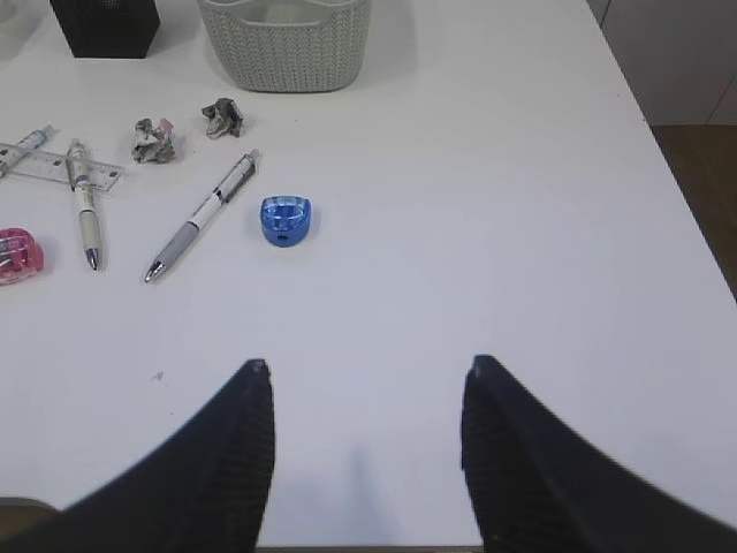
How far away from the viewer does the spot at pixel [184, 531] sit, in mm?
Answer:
Roughly 63 millimetres.
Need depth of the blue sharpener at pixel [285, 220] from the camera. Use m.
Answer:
0.415 metres from the camera.
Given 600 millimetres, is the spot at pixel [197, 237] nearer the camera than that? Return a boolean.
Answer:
true
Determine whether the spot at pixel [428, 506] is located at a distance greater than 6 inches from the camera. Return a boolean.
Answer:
true
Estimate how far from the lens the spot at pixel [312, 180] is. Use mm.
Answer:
Looks like 469 millimetres.
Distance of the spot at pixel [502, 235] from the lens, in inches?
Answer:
Somewhere near 17.0 inches.
